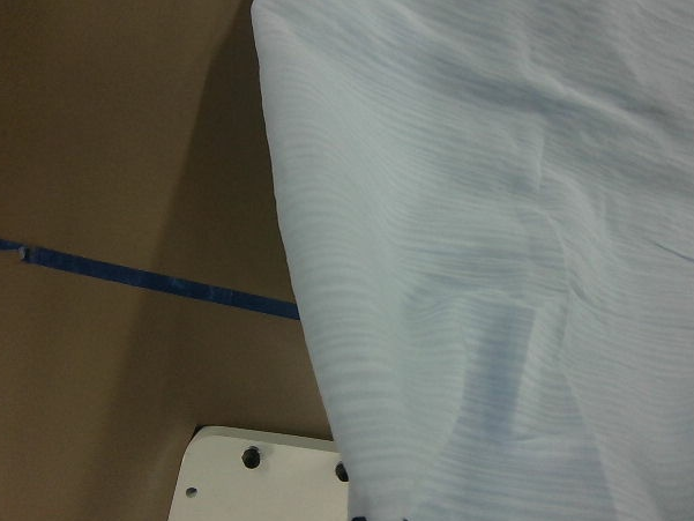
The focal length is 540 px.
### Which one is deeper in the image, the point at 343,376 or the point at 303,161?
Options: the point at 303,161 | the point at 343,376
the point at 303,161

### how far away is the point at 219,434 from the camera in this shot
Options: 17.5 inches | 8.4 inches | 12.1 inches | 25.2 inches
12.1 inches

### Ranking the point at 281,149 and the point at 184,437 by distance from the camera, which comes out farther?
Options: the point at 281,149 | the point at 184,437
the point at 184,437

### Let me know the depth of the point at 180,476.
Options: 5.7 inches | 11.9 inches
11.9 inches

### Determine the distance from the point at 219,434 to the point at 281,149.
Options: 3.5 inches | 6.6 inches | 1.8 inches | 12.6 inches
6.6 inches

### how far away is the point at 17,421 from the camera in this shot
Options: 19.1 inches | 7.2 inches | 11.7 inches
11.7 inches

